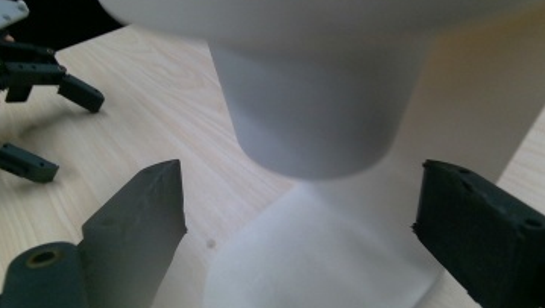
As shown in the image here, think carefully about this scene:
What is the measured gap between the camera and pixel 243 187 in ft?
0.825

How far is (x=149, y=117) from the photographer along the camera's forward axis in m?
0.334

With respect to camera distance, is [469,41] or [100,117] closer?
[469,41]

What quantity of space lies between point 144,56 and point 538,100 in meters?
0.427

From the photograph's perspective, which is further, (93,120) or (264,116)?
(93,120)

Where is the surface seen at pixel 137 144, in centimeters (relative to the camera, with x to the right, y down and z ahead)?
(-12.4, -0.8, 30.3)

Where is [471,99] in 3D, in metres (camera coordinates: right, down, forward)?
(0.072, -0.020, 0.120)

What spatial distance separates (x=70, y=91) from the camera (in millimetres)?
321

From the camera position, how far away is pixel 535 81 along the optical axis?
0.339ft

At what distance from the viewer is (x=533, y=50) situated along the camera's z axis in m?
0.099

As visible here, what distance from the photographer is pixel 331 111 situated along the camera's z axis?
89 millimetres

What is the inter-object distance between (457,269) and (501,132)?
0.063 m

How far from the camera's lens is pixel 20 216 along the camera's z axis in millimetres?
245

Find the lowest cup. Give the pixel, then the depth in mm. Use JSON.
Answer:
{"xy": [315, 106], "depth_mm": 89}

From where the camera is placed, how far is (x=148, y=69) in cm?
40.9

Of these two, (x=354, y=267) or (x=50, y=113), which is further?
(x=50, y=113)

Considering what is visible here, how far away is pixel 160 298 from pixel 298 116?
0.157 meters

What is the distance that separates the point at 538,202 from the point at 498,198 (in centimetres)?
19.5
